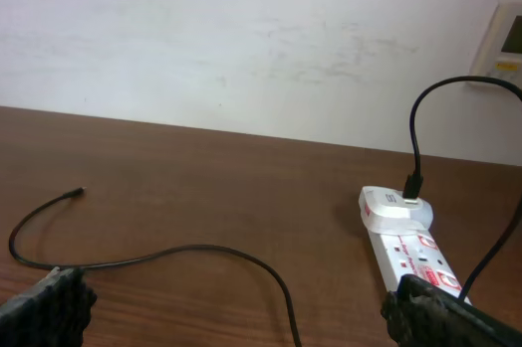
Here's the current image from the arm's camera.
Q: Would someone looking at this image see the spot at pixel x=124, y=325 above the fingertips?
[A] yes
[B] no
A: B
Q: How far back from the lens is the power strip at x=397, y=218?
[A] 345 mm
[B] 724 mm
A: A
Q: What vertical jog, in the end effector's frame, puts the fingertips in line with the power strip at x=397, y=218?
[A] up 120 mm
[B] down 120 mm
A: B
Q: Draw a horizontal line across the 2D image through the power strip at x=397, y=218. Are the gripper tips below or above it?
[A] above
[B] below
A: B
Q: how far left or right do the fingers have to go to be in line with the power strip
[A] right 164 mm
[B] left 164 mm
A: A
